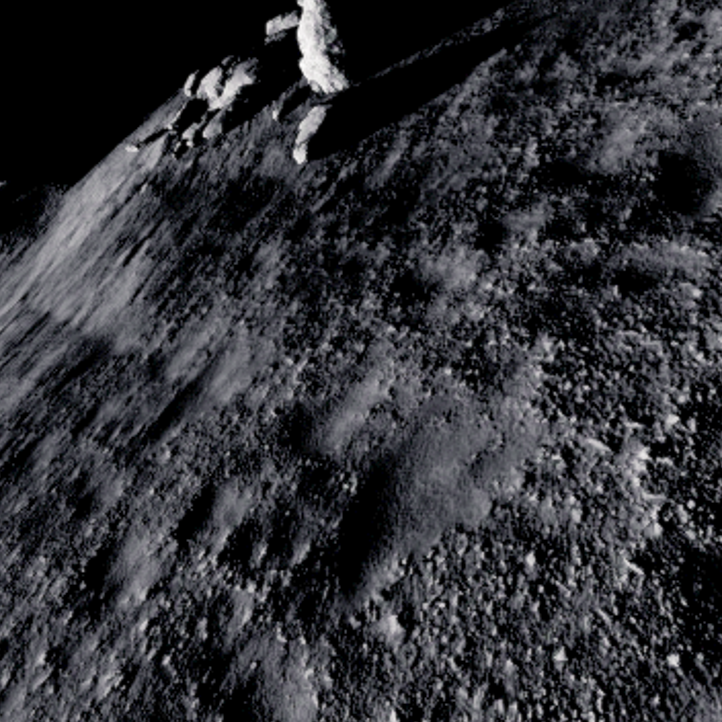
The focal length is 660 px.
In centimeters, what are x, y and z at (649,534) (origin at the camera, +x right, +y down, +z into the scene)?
(148, 88, 313)

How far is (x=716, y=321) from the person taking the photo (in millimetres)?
4141

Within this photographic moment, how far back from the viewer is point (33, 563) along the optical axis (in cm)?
669

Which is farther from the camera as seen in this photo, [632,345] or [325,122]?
[325,122]

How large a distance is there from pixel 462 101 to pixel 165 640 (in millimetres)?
9266

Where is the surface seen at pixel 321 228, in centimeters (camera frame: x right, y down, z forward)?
(-53, -189, 1013)

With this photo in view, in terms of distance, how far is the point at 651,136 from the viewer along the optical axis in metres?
6.87

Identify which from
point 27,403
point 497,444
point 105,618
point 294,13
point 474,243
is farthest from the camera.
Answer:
point 294,13

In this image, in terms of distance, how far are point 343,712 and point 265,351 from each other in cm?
505

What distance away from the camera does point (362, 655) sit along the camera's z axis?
11.5 ft

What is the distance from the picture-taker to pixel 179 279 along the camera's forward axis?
11881 mm

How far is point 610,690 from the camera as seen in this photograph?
2.60 meters

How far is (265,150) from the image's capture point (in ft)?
48.0

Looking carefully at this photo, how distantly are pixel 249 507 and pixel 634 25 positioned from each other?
884 centimetres

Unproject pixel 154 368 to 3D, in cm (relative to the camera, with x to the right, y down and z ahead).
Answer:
(-278, 16, 946)

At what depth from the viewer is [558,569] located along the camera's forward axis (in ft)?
10.7

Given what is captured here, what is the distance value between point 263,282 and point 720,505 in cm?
749

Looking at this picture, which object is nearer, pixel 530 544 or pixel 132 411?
pixel 530 544

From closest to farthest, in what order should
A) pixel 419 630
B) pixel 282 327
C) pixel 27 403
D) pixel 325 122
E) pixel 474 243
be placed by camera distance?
pixel 419 630 < pixel 474 243 < pixel 282 327 < pixel 27 403 < pixel 325 122

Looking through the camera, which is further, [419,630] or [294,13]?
[294,13]

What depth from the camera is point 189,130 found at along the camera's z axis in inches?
739

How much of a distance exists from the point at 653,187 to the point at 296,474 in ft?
13.7

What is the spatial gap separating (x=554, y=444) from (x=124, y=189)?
60.0 feet
